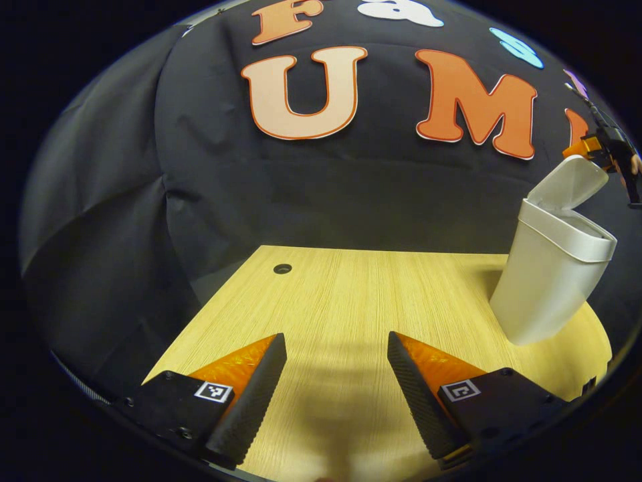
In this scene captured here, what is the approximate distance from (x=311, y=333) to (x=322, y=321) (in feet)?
0.098

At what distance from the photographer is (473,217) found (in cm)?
39.9

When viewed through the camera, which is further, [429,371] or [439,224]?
[439,224]

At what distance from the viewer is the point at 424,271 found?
0.435 meters

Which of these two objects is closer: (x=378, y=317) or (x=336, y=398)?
(x=336, y=398)

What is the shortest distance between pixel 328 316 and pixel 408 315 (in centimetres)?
13.6

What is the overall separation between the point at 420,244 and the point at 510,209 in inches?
9.83

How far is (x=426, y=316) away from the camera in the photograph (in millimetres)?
322

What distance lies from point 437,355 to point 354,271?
0.351 m

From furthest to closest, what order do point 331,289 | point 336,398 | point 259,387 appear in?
point 331,289 > point 336,398 > point 259,387

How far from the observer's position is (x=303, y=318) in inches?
12.94

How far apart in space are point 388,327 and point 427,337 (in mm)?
70

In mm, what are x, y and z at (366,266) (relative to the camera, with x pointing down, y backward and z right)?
(64, -455, 98)

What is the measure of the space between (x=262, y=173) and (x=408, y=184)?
304 mm

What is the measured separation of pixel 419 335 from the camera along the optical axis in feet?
0.925

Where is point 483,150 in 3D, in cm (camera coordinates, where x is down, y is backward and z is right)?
(-21.1, -30.2, 32.0)

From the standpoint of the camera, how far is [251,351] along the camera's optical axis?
0.108 meters

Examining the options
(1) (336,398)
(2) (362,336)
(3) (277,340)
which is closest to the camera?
(3) (277,340)

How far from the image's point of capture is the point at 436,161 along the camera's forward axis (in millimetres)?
351

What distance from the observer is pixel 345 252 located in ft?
1.674

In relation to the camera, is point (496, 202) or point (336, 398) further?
point (496, 202)

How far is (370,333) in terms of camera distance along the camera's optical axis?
11.33 inches

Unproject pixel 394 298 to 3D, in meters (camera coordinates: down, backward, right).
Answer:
(0.119, -0.358, 0.133)
